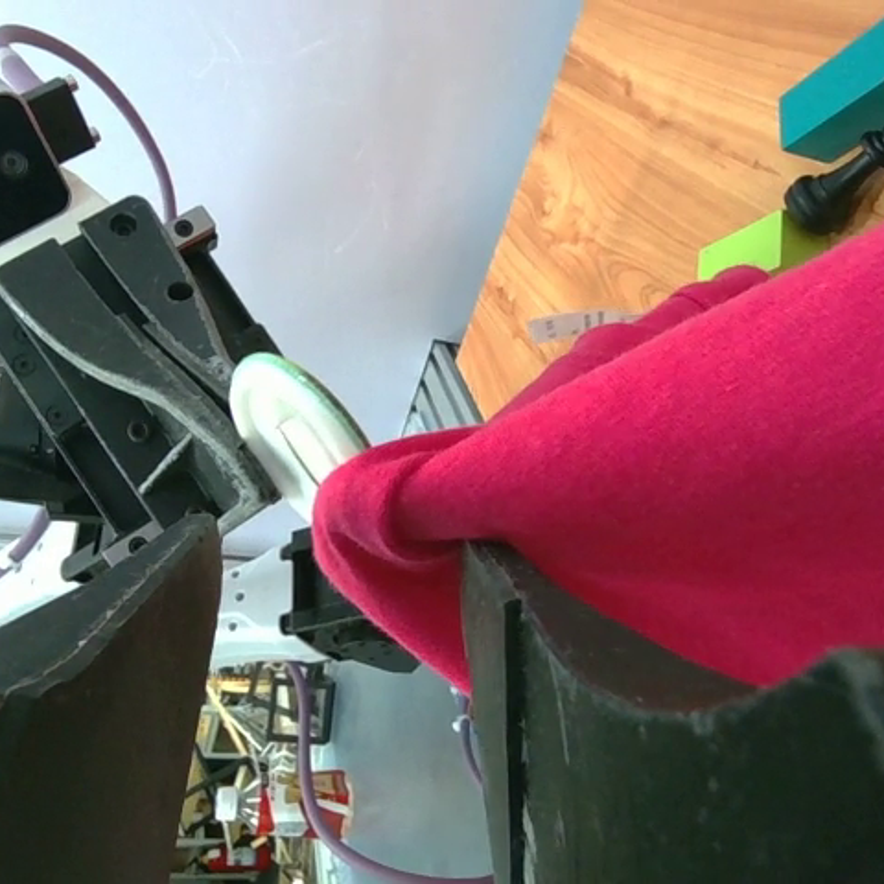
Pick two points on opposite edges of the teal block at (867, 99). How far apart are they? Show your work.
Real size ≈ 3.1 cm
Edges: (838, 54), (883, 125)
Size in pixels = sqrt((883 - 838)^2 + (125 - 54)^2) = 84 px
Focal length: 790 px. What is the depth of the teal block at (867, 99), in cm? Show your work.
Distance from the camera = focal length * real size / size in pixels = 790 * 3.1 / 84 = 29.2 cm
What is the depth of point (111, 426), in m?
0.228
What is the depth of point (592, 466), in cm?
11.5
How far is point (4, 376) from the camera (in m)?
0.299
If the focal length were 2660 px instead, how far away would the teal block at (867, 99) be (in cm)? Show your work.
Distance from the camera = focal length * real size / size in pixels = 2660 * 3.1 / 84 = 98.2 cm
